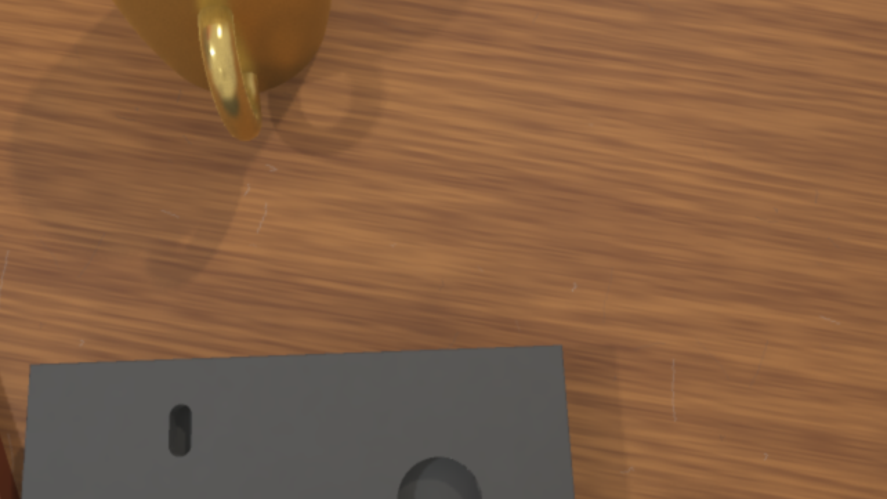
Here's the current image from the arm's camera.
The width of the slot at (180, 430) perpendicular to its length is 0.3 inches.
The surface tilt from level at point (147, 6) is 89°.
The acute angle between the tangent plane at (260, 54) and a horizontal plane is 86°.
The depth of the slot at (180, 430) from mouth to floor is 0.3 inches.
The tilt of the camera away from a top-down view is 15°.
